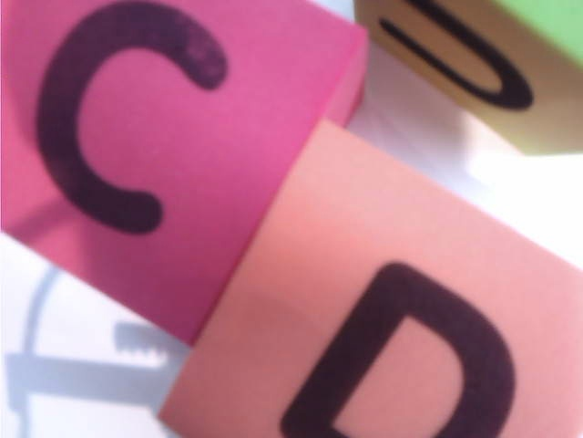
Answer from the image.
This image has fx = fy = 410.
- what is distance of the lime-green cube at (483, 64) to the camera
- 0.069 m.
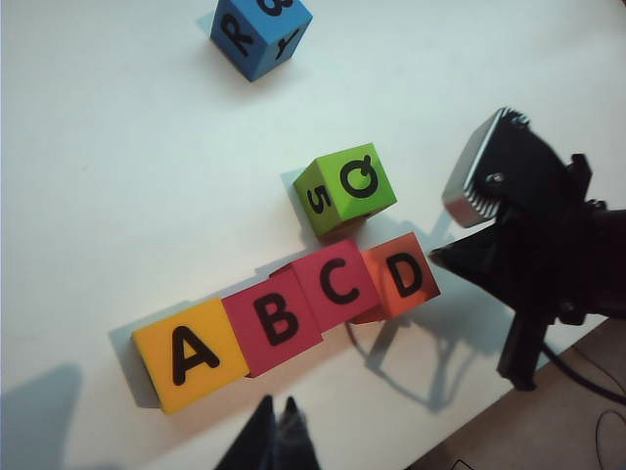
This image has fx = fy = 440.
- what is distance of the spot at pixel (176, 169) to the camera
- 0.325 m.
